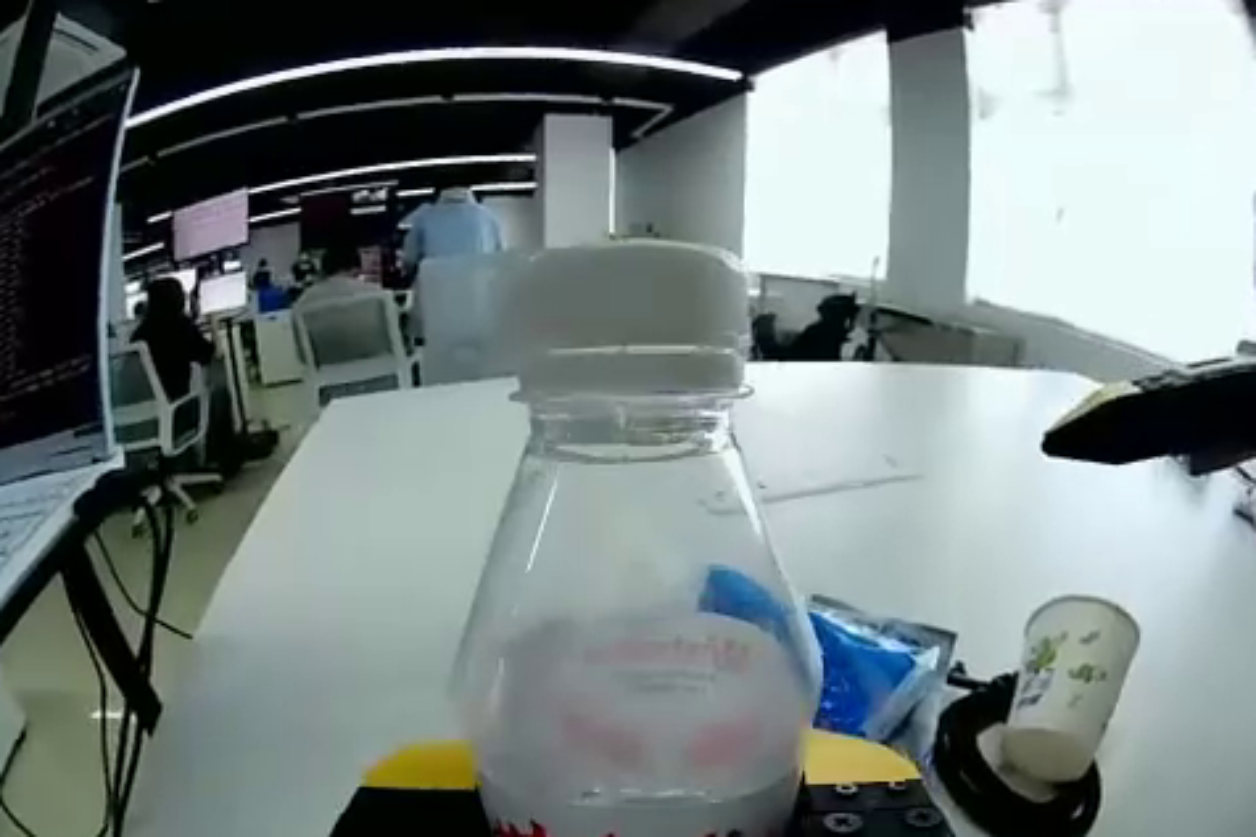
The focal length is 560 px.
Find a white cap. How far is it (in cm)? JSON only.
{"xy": [629, 315], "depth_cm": 6.0}
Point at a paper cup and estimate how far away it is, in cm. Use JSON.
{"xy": [1080, 637], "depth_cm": 19.9}
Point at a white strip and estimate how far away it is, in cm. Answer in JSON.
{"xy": [457, 51], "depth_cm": 282.4}
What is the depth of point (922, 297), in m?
2.664
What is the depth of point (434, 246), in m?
2.296
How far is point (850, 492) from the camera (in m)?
0.535
